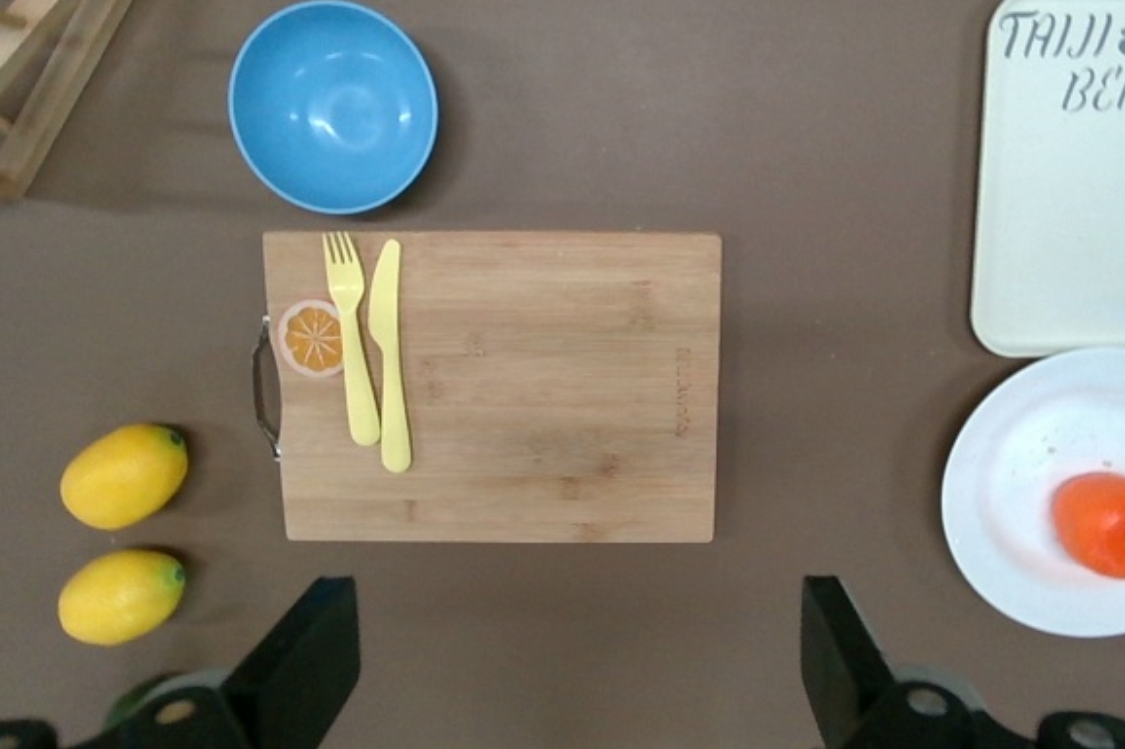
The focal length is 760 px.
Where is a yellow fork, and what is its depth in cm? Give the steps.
Pixel: (343, 269)
Edge pixels: (338, 232), (369, 443)
Span in pixels = √((369 - 338)² + (443 - 232)²) = 213 px
Physical span ≈ 15.7 cm
Distance = focal length · physical span / span in pixels = 760 · 15.7 / 213 = 56.0 cm
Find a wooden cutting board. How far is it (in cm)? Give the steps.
Pixel: (559, 349)
Edge pixels: (281, 387), (717, 387)
Span in pixels = 717 - 281 = 436 px
Physical span ≈ 32.3 cm
Distance = focal length · physical span / span in pixels = 760 · 32.3 / 436 = 56.3 cm
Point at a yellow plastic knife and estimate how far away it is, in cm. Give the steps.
Pixel: (382, 298)
Edge pixels: (382, 248), (395, 471)
Span in pixels = √((395 - 382)² + (471 - 248)²) = 223 px
Physical span ≈ 16.7 cm
Distance = focal length · physical span / span in pixels = 760 · 16.7 / 223 = 56.9 cm
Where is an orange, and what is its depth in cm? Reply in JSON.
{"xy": [1114, 524], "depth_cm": 53.8}
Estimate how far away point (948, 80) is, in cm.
53.8
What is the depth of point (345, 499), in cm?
57.3
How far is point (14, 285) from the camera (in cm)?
55.4
